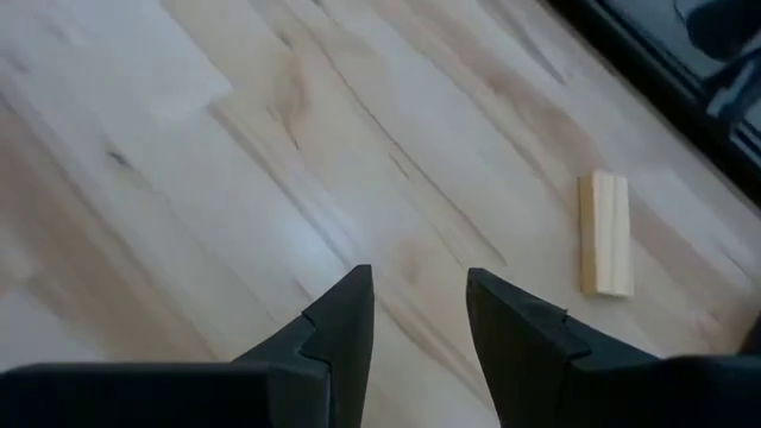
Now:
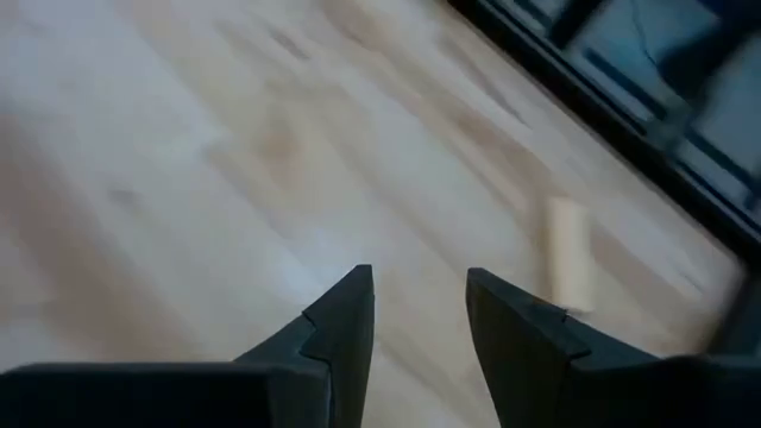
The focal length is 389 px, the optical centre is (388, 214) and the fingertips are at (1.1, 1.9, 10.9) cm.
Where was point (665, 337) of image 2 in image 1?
[706, 325]
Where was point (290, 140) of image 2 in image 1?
[300, 96]
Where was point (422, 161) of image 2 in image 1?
[449, 124]
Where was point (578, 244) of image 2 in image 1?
[619, 223]
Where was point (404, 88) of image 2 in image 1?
[430, 38]
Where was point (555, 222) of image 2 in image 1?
[595, 198]
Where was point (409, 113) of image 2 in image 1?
[435, 68]
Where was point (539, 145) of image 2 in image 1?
[580, 110]
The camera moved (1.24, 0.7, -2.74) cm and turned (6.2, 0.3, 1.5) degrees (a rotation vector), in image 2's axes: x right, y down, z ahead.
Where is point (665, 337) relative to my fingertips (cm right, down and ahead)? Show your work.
In image 1: (706, 325)
Lens distortion: small
With the camera's turn undone = (706, 325) rotated by (-6.2, -0.3, -1.5) degrees = (718, 363)
Parallax in x = 718 - 665 = 53 px
Pixels from centre = 718 - 388 = 330 px
Depth = (focal length · move right - pixels from centre · move ahead) / parallax = (389 · 1.24 - 330 · (-2.74)) / 53 = (482.36 - (-904.2)) / 53 = 1386.56 / 53 = 26.2 cm
Right of the camera ≈ 18.9 cm
Down from the camera ≈ 8.4 cm
Offset = (right, down, depth) - fingertips = (18.9, 8.4, 26.2) - (1.1, 1.9, 10.9) = (17.8, 6.5, 15.3) cm
Is that point where the fingertips would close? no
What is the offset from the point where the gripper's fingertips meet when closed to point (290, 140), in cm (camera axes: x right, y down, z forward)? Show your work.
In image 1: (300, 96)
Lens distortion: small, but there's too little parallax to triangulate reliably
Depth ≈ 27.0 cm
Right of the camera = (x - centre x) · depth / focal length = (290 - 388) · 27.0 / 389 = -6.8 cm
Down from the camera = (y - centre y) · depth / focal length = (140 - 214) · 27.0 / 389 = -5.1 cm
Offset = (right, down, depth) - fingertips = (-6.8, -5.1, 27.0) - (1.1, 1.9, 10.9) = (-7.9, -7.0, 16.1) cm
Is that point where the fingertips would close? no
